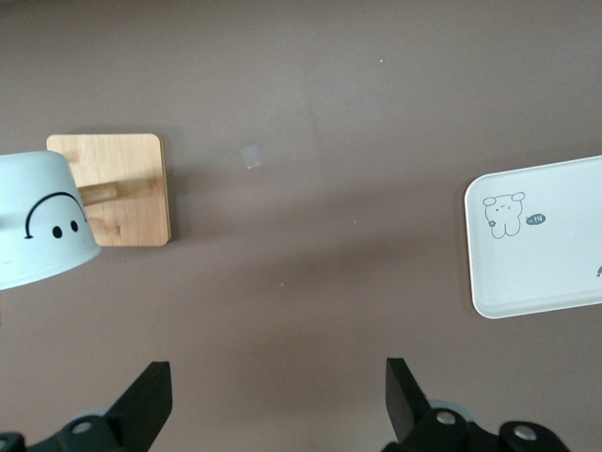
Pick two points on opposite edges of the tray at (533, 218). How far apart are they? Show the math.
Physical size ≈ 21.8 cm
Edges: (532, 167), (543, 311)
Size in pixels = √((543 − 532)² + (311 − 167)²) = 144 px
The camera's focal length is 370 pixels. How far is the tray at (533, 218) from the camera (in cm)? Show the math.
Depth = focal length × physical size / size in pixels = 370 × 21.8 / 144 = 56.0 cm
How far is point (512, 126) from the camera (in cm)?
49.6
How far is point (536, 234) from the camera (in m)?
0.526
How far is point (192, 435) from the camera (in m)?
0.610
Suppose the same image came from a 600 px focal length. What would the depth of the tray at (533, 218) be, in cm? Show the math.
Depth = focal length × physical size / size in pixels = 600 × 21.8 / 144 = 90.8 cm
